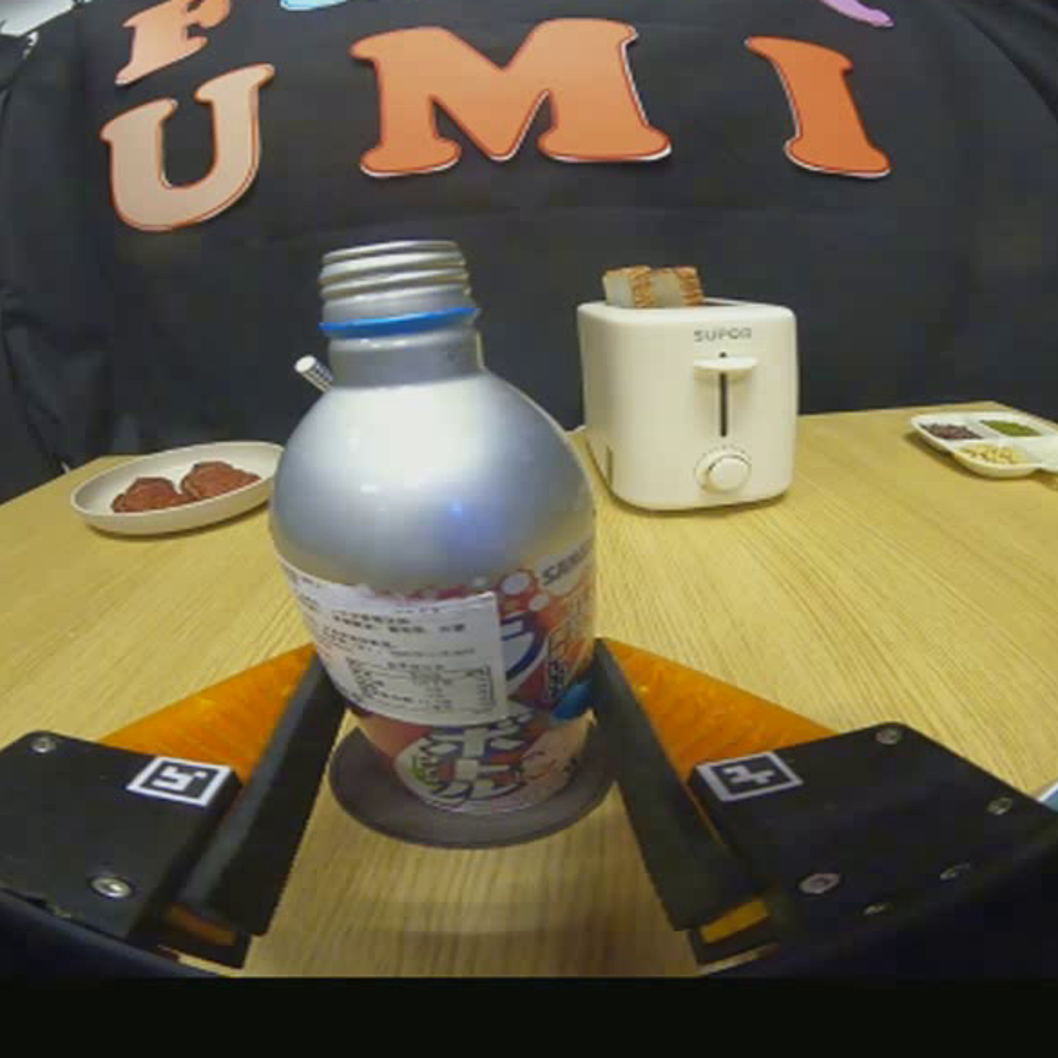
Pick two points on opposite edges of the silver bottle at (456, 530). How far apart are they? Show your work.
Actual size ≈ 6.3 cm
Opposite edges: (270, 530), (595, 530)
Size in pixels = 595 − 270 = 325 px
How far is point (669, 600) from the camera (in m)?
0.267
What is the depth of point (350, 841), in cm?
14.2
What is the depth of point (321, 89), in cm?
64.4
